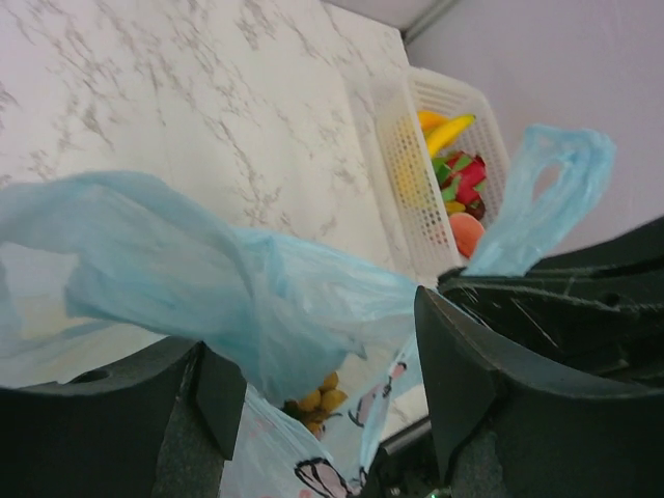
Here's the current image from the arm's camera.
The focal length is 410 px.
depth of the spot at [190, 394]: 3.3 in
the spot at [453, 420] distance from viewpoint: 3.9 in
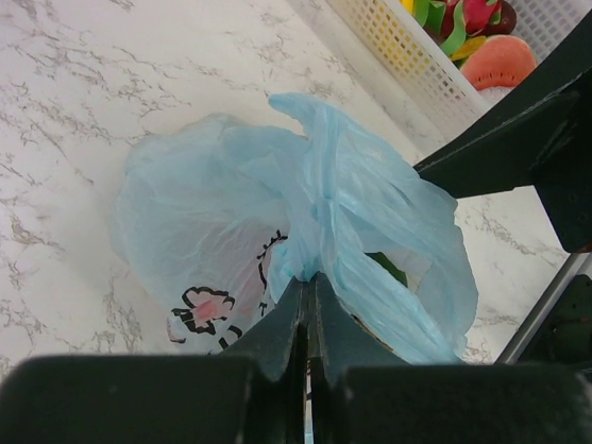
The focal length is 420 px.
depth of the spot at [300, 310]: 4.3 in
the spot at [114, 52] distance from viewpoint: 17.3 in
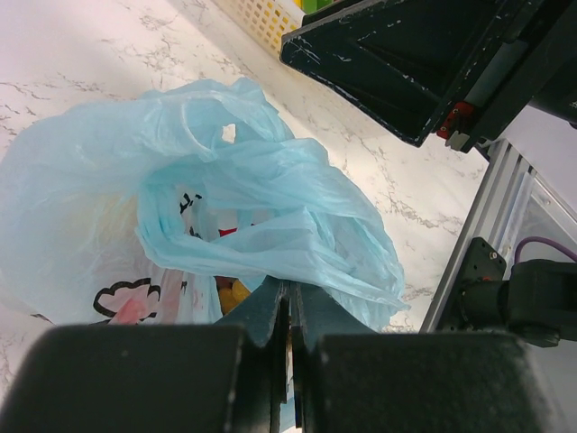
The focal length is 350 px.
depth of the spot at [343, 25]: 5.8 in
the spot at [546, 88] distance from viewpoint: 5.4 in
